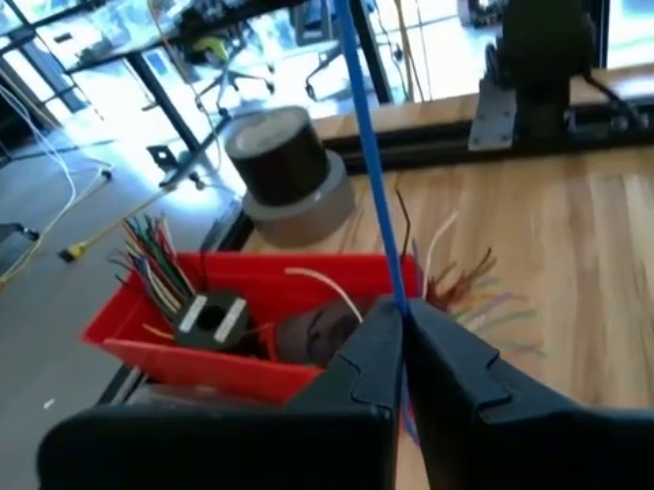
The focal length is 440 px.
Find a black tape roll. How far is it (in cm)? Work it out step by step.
Location: (274, 149)
Opposite edges: (258, 114), (298, 200)
Size in pixels = sqrt((298 - 258)^2 + (200 - 114)^2) = 95 px
Physical size: about 10.0 cm
Depth = focal length * physical size / size in pixels = 440 * 10.0 / 95 = 46.3 cm
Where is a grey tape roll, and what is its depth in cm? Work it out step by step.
Location: (292, 225)
Opposite edges: (258, 230), (349, 182)
Size in pixels = sqrt((349 - 258)^2 + (230 - 182)^2) = 103 px
Physical size: about 11.7 cm
Depth = focal length * physical size / size in pixels = 440 * 11.7 / 103 = 50.0 cm
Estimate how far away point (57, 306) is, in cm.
197.1
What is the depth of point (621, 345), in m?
0.306
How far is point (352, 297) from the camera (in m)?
0.331
